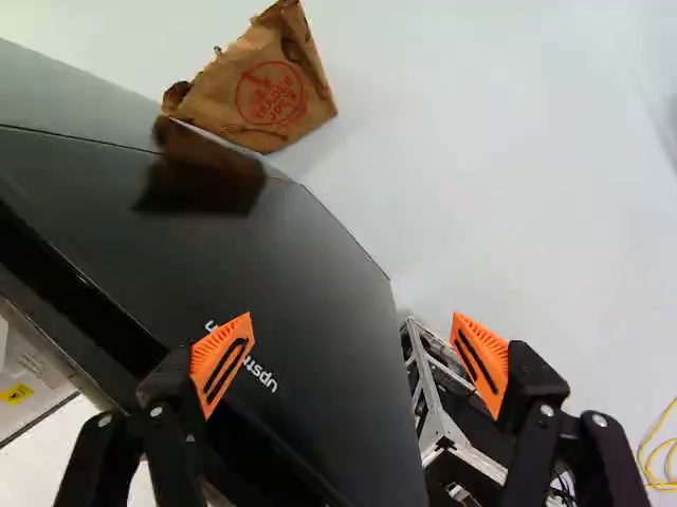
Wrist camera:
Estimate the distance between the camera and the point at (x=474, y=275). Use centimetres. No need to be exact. ~91 centimetres.
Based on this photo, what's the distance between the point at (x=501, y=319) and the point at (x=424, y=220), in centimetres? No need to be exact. ~47 centimetres.
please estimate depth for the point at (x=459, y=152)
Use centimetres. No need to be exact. ~83 centimetres.
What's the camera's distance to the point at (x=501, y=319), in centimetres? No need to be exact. ~93 centimetres.
